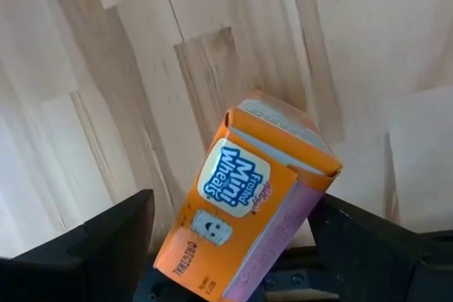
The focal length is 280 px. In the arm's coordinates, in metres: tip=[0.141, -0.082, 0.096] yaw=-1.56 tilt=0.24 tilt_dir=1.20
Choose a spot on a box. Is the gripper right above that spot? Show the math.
Box: at (271, 168)
Where the gripper would land: (234, 203)
Error right in the picture: about 0.013 m
Error up in the picture: about 0.020 m
Picture right, in the arm's axes = (cos(yaw), sin(yaw)) = (cos(-1.56), sin(-1.56)) = (0.011, -1.000)
Picture up, in the arm's axes = (-sin(yaw), cos(yaw)) = (1.000, 0.011)
Move = error right * picture right + error up * picture up = 0.013 * (0.011, -1.000) + 0.020 * (1.000, 0.011) = (0.020, -0.013) m
New position = tip + move = (0.141, -0.082) + (0.020, -0.013) = (0.161, -0.095) m
Distance to move = sqrt(0.020^2 + (-0.013)^2) = 0.024 m
Lined up (within 0.02 m)? 0.024 >= 0.02, so no
